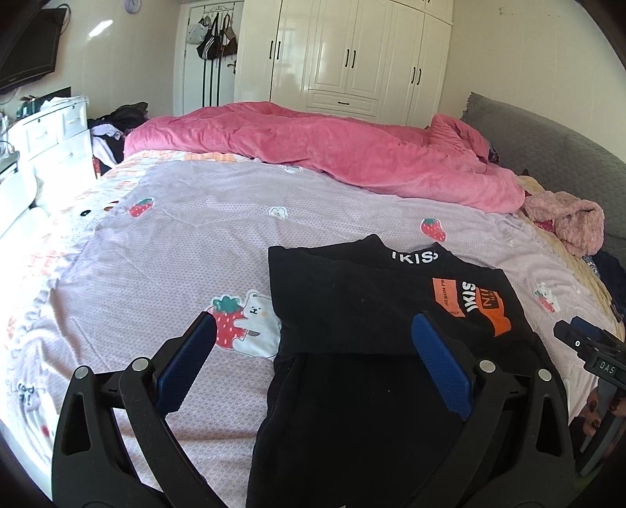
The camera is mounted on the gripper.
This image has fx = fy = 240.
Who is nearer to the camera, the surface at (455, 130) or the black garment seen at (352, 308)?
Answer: black garment seen at (352, 308)
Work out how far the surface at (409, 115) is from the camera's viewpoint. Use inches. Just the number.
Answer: 94.4
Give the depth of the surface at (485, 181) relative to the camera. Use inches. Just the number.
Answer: 22.3
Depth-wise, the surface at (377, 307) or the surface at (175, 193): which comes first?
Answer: surface at (377, 307)
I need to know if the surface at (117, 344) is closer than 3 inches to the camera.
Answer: no
